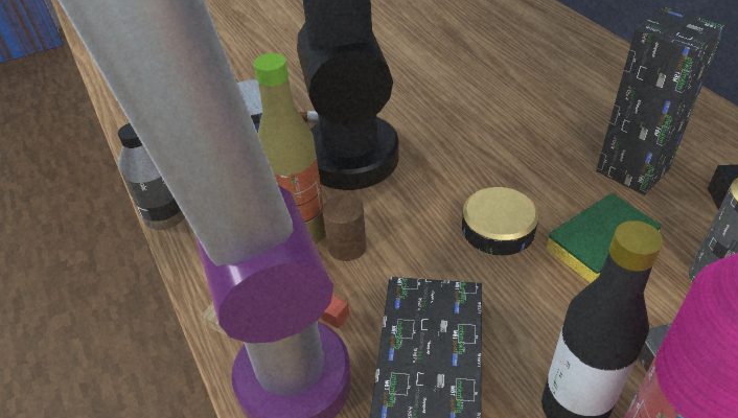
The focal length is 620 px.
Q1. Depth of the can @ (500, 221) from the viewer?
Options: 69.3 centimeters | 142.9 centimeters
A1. 69.3 centimeters

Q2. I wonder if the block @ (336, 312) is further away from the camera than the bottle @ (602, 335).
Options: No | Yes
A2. Yes

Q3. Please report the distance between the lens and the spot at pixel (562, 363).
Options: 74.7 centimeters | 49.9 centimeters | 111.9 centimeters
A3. 49.9 centimeters

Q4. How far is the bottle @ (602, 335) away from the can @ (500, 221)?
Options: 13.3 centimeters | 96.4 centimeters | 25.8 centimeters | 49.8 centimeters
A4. 25.8 centimeters

